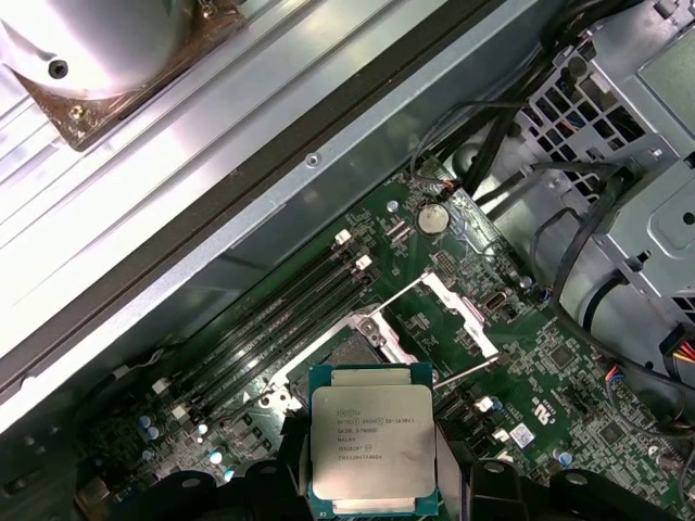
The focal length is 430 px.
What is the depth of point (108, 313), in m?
0.137
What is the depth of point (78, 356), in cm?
13.7
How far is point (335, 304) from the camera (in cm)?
28.2
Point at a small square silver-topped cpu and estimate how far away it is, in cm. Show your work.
Pixel: (373, 431)
Endpoints: (371, 386), (374, 498)
Apparent size = sqrt((374 - 371)**2 + (498 - 386)**2) = 112 px
Real size ~ 3.7 cm
Depth = focal length * real size / apparent size = 430 * 3.7 / 112 = 14.2 cm
